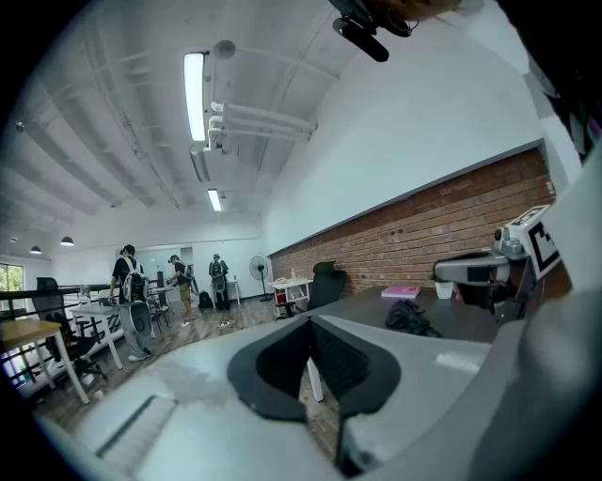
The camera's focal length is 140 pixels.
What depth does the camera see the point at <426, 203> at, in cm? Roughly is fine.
Roughly 74 centimetres.
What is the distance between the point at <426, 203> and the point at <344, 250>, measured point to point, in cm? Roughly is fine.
Approximately 92 centimetres.
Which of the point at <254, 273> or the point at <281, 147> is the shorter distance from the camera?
It's the point at <281, 147>.
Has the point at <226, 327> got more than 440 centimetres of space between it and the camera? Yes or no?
No.
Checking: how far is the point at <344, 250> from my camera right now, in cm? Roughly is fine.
About 152 centimetres.
